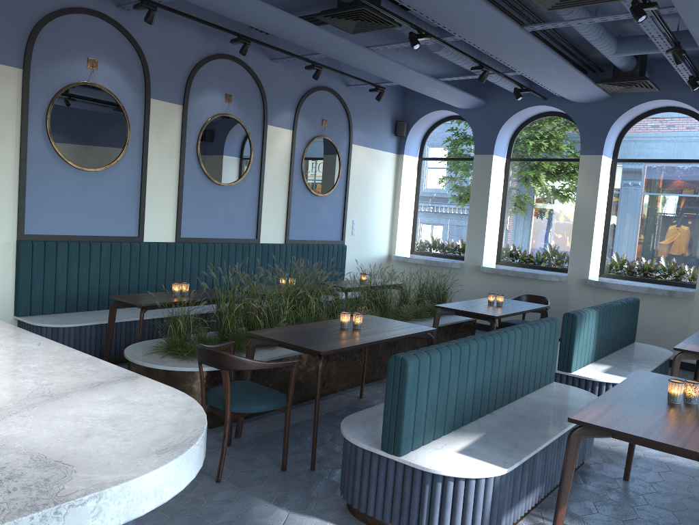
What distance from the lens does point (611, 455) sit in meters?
4.49

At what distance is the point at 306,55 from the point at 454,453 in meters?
5.58

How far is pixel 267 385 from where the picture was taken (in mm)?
4766

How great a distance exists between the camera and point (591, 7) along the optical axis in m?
6.17

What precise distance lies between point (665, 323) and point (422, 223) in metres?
4.17

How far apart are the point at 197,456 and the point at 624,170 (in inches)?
333

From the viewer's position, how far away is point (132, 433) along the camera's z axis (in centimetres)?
136

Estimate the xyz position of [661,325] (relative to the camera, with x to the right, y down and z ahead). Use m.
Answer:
(4.01, 0.81, 7.79)

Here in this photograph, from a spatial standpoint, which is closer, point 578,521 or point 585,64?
point 578,521

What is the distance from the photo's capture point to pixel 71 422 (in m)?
1.40

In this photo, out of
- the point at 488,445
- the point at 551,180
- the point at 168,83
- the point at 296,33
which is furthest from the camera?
the point at 551,180

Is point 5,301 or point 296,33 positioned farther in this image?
point 296,33

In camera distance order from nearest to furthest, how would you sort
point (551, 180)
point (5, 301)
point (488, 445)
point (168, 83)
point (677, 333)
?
point (488, 445), point (5, 301), point (168, 83), point (677, 333), point (551, 180)

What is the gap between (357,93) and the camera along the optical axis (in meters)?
9.17

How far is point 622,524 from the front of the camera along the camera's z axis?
11.3 feet

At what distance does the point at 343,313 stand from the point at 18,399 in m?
3.19

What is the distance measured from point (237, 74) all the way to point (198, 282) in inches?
101

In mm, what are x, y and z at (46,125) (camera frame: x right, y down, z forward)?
(-2819, -1272, 5624)

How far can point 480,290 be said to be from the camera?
9.34 meters

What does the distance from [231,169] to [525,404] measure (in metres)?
4.73

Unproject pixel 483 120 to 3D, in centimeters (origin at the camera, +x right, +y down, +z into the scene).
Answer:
(205, -217, 926)

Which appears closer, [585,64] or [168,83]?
[168,83]

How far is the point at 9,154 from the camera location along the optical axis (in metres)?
5.40
